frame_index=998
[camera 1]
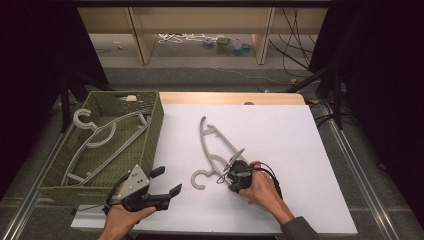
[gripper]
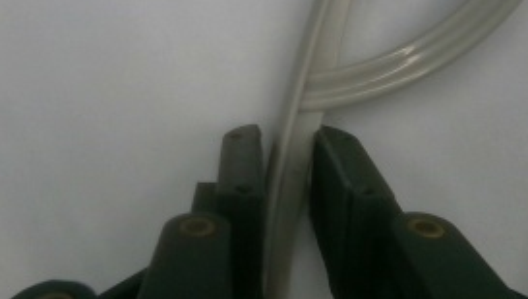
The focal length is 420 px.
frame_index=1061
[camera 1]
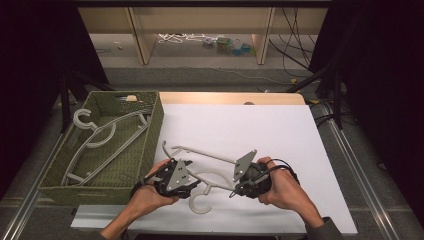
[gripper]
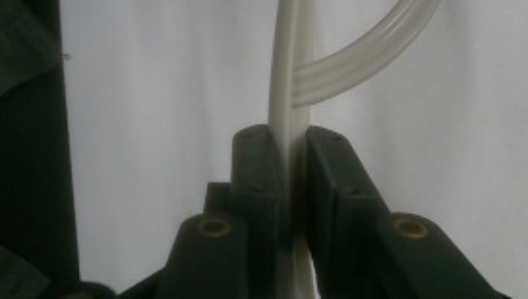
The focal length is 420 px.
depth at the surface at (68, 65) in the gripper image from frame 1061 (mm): 190
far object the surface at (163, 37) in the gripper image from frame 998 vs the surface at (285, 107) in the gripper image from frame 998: surface at (163, 37) in the gripper image from frame 998
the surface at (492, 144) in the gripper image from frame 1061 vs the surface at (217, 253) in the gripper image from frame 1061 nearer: surface at (217, 253) in the gripper image from frame 1061
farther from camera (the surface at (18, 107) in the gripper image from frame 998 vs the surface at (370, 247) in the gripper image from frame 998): surface at (18, 107) in the gripper image from frame 998
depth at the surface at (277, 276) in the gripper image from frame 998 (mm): 92
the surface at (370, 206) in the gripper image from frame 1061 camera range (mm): 71
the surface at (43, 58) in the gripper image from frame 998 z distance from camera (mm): 111
